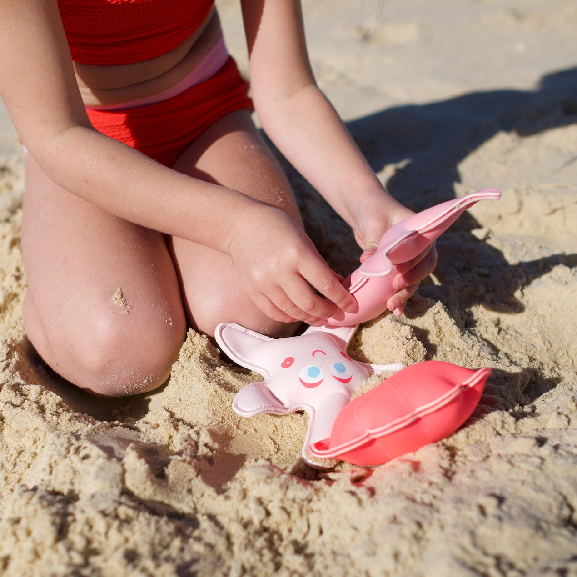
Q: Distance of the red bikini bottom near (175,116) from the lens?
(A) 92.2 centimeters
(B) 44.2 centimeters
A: (A)
